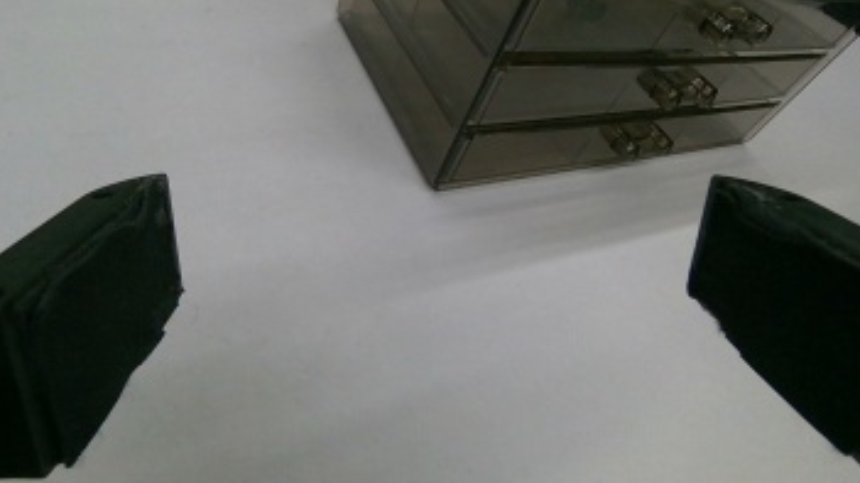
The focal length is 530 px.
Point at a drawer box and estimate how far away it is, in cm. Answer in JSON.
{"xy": [564, 42], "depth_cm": 19.1}
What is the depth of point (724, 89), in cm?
26.9
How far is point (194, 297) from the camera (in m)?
0.172
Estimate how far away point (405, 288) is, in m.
0.197
